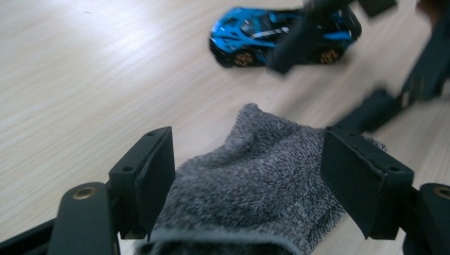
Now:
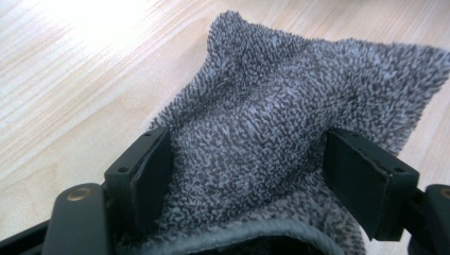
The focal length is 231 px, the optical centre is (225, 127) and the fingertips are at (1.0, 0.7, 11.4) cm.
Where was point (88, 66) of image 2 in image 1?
[141, 118]
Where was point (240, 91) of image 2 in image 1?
[253, 155]
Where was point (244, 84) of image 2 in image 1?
[257, 151]
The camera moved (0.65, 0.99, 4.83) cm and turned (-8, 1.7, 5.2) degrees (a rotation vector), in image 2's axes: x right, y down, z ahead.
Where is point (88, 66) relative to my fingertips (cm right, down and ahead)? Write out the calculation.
Same point in image 1: (141, 118)
Lens distortion: small
Without the rotation = (141, 118) rotated by (8, -1.7, -5.2) degrees = (130, 93)
Parallax in x = 130 − 88 = 42 px
Pixels from centre = 130 − 225 = -95 px
Depth = (focal length × move right − pixels from centre × move ahead) / parallax = (231 × 0.65 − (-95) × 4.83) / 42 = (150.15 − (-458.85)) / 42 = 609 / 42 = 14.5 cm
Right of the camera = (x − centre x) × depth / focal length = (88 − 225) × 14.5 / 231 = -8.6 cm
Down from the camera = (y − centre y) × depth / focal length = (66 − 127) × 14.5 / 231 = -3.8 cm
Offset = (right, down, depth) − fingertips = (-8.6, -3.8, 14.5) − (1.0, 0.7, 11.4) = (-9.6, -4.5, 3.1) cm
Between the fingers? no
